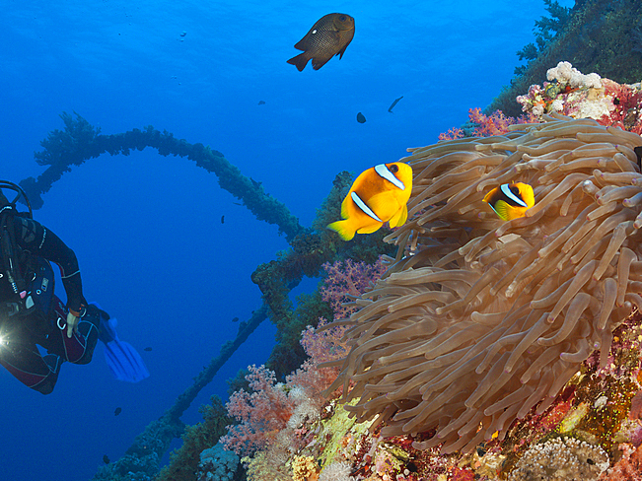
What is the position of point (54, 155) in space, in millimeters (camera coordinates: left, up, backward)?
(8954, 2862, -13882)

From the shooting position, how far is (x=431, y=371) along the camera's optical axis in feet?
5.96

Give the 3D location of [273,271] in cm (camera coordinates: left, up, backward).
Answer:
(79, -48, -714)

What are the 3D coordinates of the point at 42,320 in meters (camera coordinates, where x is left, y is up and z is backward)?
(3.76, -1.08, -5.70)

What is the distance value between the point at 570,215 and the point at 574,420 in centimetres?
76

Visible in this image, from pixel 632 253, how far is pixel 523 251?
345mm

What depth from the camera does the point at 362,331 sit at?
88.1 inches

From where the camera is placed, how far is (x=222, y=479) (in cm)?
543

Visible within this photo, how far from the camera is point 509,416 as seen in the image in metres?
1.63

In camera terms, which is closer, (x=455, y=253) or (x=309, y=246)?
(x=455, y=253)

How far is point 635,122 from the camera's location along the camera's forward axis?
236cm

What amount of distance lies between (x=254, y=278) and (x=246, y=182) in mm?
6705

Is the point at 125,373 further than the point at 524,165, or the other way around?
the point at 125,373

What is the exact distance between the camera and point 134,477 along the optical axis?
1104 cm

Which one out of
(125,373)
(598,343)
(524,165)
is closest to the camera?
(598,343)

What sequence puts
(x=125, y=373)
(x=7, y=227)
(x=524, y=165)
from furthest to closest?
(x=125, y=373)
(x=7, y=227)
(x=524, y=165)

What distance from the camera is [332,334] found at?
3260 millimetres

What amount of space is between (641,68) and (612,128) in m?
5.24

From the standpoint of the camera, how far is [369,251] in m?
5.92

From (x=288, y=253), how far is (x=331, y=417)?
498 cm

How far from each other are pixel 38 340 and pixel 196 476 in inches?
117

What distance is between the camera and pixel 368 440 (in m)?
2.21

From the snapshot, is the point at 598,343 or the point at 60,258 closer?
the point at 598,343
